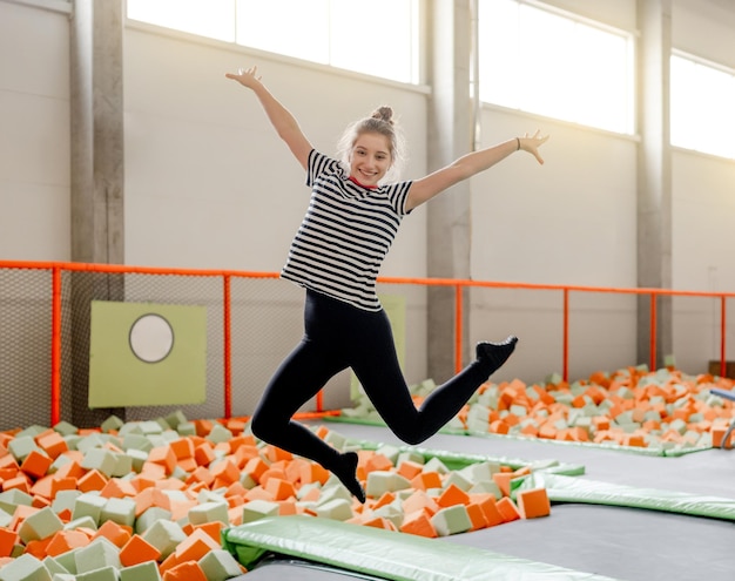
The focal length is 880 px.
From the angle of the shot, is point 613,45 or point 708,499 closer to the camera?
point 708,499

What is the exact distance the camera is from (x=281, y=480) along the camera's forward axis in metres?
3.89

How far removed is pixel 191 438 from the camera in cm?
523

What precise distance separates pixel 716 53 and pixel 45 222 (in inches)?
354

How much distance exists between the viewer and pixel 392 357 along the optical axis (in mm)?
2371

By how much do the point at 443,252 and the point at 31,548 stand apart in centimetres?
558

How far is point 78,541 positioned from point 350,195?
5.14 ft

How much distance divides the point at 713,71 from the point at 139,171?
8.28 meters

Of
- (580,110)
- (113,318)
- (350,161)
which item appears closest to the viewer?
(350,161)

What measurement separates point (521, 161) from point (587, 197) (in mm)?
1147

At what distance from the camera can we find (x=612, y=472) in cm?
432

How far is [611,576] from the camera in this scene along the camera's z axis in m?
2.61

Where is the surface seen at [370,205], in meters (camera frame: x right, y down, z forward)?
(0.01, -0.23, 2.44)

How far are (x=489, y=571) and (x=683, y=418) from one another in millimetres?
4491

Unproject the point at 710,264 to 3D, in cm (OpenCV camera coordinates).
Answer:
(438, -33, 1122)

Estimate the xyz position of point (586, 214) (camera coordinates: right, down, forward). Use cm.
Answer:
(243, -85, 977)

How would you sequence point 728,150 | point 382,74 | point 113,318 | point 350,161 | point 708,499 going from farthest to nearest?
point 728,150, point 382,74, point 113,318, point 708,499, point 350,161

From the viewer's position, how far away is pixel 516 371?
891cm

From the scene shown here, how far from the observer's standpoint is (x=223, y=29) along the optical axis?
6.95 metres

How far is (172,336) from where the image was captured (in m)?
5.93

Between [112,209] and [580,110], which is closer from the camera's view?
[112,209]

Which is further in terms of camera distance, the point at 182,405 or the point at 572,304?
the point at 572,304

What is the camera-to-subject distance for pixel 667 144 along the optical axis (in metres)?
10.3
